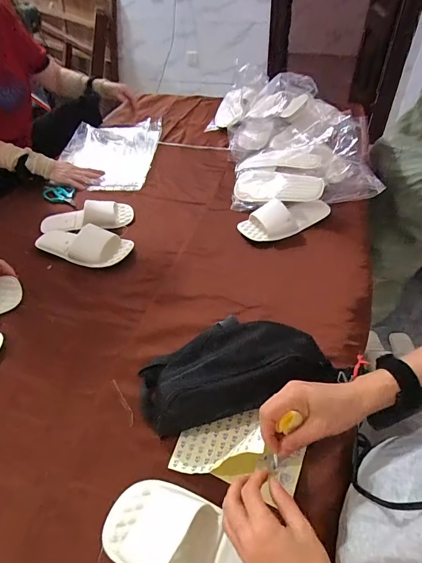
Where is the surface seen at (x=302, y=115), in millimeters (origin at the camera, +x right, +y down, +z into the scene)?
(274, -500, 1014)

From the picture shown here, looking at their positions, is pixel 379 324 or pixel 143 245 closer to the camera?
pixel 143 245

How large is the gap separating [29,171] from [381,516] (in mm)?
1070

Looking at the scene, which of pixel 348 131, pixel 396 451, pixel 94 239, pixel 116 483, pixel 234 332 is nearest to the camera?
pixel 396 451

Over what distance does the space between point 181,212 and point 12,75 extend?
0.73m

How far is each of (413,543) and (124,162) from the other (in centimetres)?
107.8

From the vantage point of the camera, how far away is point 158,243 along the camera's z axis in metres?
0.79

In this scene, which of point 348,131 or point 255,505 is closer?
point 255,505

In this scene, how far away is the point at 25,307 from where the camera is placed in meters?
0.68

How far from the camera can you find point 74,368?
0.59 m

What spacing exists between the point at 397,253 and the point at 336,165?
23.00 inches

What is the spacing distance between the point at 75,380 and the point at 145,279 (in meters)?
0.24

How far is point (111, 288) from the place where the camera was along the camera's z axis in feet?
2.31

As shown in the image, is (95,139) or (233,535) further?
(95,139)

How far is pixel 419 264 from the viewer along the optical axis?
1.35 metres

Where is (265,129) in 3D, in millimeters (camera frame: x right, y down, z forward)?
(171, -478, 1057)

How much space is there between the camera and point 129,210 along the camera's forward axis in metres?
0.88

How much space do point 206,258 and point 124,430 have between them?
0.40 meters

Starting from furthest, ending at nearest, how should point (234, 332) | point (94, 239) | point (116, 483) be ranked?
point (94, 239), point (234, 332), point (116, 483)

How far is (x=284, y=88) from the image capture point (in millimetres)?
1091

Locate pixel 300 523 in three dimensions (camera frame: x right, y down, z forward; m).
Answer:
(0.087, 0.237, 0.330)

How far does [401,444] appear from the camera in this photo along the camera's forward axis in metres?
0.39

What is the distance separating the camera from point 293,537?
0.32 m
